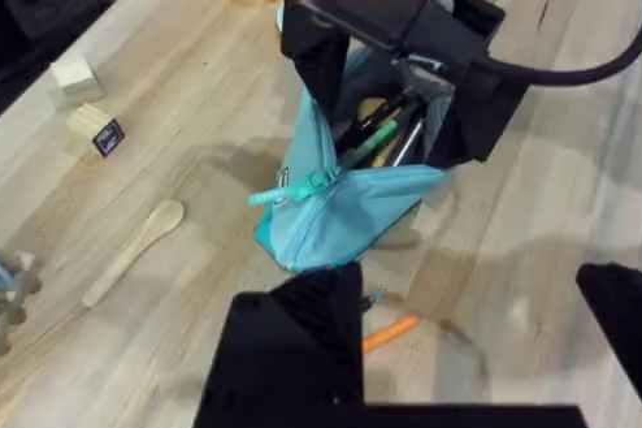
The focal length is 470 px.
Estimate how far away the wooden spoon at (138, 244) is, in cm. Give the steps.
Actual size ≈ 11.1 cm
Opposite edges: (81, 301), (180, 203)
Size in the image = √((180 - 81)² + (301 - 203)²) = 139 px
Depth = focal length · actual size / size in the image = 470 · 11.1 / 139 = 37.5 cm
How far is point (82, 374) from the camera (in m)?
0.36
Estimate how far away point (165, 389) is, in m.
0.37
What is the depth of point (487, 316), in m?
0.42
